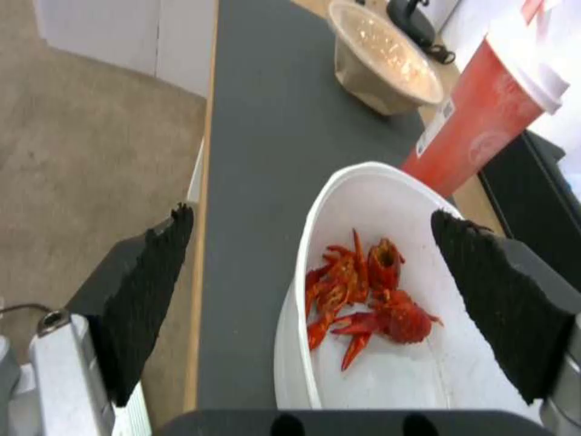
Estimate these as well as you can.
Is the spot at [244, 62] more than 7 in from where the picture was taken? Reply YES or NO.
YES.
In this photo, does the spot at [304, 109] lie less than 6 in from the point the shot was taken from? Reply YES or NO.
NO.
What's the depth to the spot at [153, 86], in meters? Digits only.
1.324
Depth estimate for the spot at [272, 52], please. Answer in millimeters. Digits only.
429
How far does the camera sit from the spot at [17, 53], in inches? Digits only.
44.2
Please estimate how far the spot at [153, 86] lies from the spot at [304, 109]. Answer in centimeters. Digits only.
117.1
